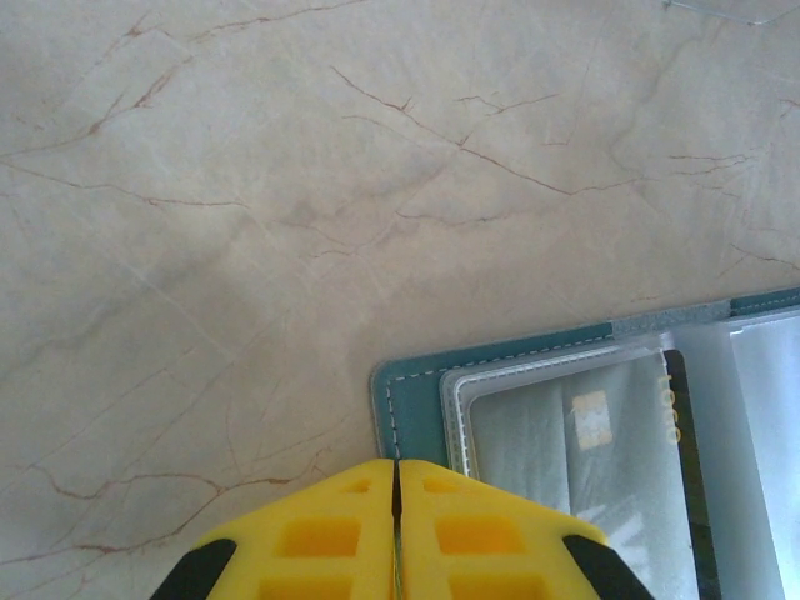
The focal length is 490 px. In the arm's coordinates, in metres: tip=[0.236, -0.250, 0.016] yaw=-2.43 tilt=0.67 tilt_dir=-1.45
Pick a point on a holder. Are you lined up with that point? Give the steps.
Holder: at (408, 400)
Going straight down, the gripper lands at: (391, 483)
Gap right in the picture: about 0.003 m
Gap up in the picture: about 0.016 m
Picture right, in the arm's axes = (cos(yaw), sin(yaw)) = (cos(-2.43), sin(-2.43)) = (-0.757, -0.653)
Picture up, in the arm's axes = (-sin(yaw), cos(yaw)) = (0.653, -0.757)
Move = gap right * picture right + gap up * picture up = 0.003 * (-0.757, -0.653) + 0.016 * (0.653, -0.757) = (0.008, -0.014) m
Goal = tip + move = (0.236, -0.250) + (0.008, -0.014) = (0.244, -0.264) m
Length of the move = sqrt(0.008^2 + (-0.014)^2) = 0.016 m
Lined up (within 0.02 m)? 0.016 < 0.02, so yes
